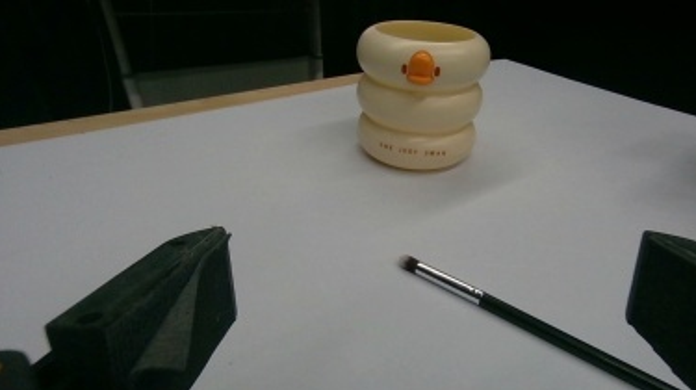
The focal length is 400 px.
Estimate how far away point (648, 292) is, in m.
0.085
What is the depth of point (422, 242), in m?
0.260
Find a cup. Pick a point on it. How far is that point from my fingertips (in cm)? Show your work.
Where the fingertips would meet: at (424, 250), depth ≈ 11.4 cm
Cup: at (424, 60), depth ≈ 27.4 cm
Ahead = object depth - fingertip depth = 27.4 - 11.4 = 16.0 cm
Right of the fingertips ≈ 1.4 cm
Down from the fingertips ≈ -11.9 cm
Straight-line distance = sqrt(ahead^2 + right^2 + down^2) = sqrt(16.0^2 + 1.4^2 + (-11.9)^2) = 20.0 cm
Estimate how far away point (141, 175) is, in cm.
30.7
